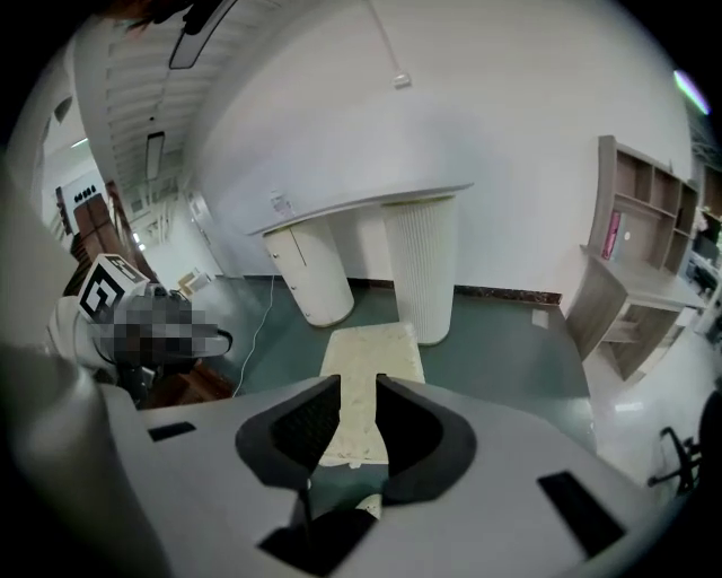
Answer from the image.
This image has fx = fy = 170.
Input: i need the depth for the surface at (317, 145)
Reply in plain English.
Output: The camera is 86.1 cm from the surface at (317, 145).
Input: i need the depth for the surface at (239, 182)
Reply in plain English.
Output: The camera is 127.6 cm from the surface at (239, 182).
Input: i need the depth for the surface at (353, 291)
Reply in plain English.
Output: The camera is 139.8 cm from the surface at (353, 291).
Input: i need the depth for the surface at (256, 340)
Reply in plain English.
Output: The camera is 118.7 cm from the surface at (256, 340).
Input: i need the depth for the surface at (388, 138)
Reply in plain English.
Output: The camera is 69.7 cm from the surface at (388, 138).
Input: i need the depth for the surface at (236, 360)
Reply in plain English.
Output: The camera is 105.3 cm from the surface at (236, 360).
